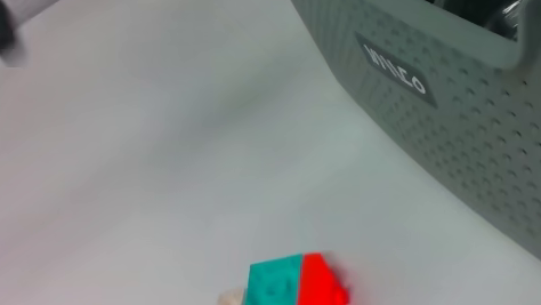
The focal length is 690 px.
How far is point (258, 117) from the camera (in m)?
0.473
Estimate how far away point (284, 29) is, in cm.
53.2
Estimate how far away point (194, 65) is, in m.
0.546
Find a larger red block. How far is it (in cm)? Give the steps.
Position in the image: (322, 296)
Edges: (299, 286), (346, 291)
Size in the image = sqrt((346 - 299)^2 + (291 - 286)^2) = 47 px
Physical size: about 2.4 cm
Depth = focal length * physical size / size in the image = 690 * 2.4 / 47 = 35.2 cm
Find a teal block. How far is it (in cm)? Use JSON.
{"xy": [272, 294], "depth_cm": 35.8}
